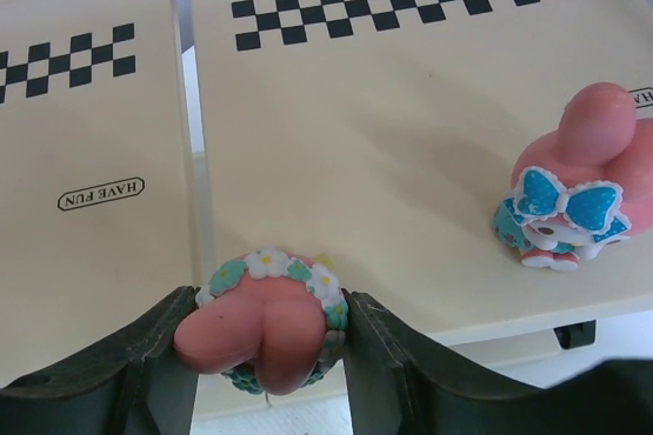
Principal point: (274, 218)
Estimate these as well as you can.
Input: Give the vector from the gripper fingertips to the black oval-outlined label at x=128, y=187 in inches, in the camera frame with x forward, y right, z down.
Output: (2.4, -2.5, -1.3)
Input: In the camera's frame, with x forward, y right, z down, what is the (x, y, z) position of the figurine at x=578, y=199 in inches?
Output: (5.2, 3.4, -0.2)
